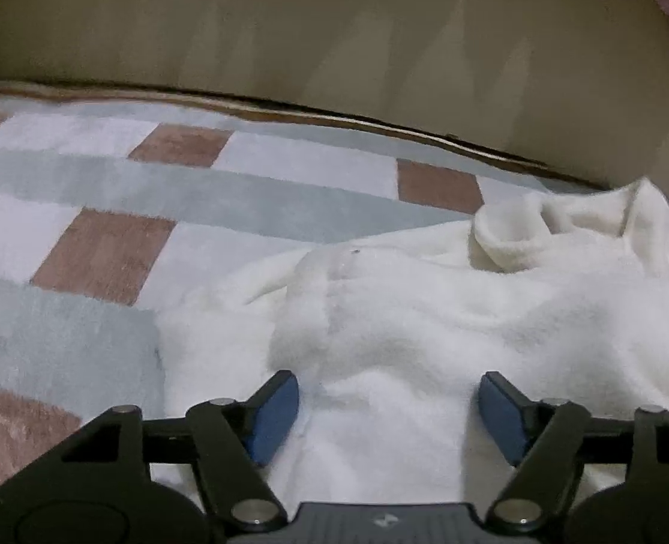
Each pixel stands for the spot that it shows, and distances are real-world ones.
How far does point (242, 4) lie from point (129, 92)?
0.455ft

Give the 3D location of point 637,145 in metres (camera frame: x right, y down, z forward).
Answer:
(0.312, -0.136, 0.379)

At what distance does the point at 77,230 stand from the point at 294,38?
0.253 m

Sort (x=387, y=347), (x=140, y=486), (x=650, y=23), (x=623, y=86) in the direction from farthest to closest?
1. (x=623, y=86)
2. (x=650, y=23)
3. (x=387, y=347)
4. (x=140, y=486)

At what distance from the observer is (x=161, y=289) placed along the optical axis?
0.218 metres

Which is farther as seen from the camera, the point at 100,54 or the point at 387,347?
the point at 100,54

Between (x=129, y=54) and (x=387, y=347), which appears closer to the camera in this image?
(x=387, y=347)

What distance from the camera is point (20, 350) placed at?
175mm

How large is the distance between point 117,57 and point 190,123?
0.467 ft

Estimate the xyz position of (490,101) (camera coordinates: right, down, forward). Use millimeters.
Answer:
(143, -161, 383)

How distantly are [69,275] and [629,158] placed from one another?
1.644 ft

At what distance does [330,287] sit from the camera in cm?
17.7

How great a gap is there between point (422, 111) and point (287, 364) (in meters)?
0.316

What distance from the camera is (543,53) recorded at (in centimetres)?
34.3

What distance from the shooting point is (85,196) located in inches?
10.37

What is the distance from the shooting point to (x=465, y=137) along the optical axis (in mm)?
408

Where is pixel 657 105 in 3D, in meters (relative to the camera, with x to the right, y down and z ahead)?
(0.322, -0.173, 0.346)

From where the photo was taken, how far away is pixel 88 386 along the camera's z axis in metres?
0.171

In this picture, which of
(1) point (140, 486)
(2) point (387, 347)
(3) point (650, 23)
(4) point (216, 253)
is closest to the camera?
(1) point (140, 486)

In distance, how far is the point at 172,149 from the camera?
31.9 cm

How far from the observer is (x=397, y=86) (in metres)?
0.386

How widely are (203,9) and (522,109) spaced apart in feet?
1.033

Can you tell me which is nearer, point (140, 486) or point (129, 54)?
point (140, 486)
